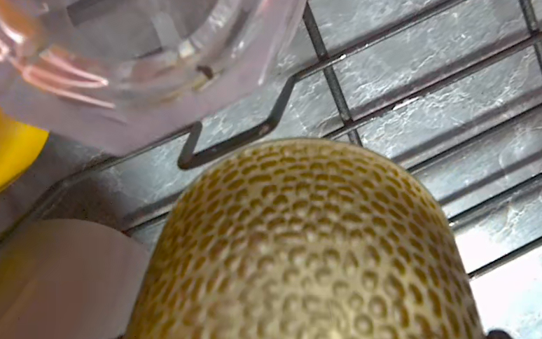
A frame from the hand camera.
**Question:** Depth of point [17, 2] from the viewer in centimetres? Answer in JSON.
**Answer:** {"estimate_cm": 7.6}

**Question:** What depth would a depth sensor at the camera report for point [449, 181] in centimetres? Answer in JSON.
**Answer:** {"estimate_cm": 21.0}

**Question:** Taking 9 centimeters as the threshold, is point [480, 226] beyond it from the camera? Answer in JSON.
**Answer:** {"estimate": true}

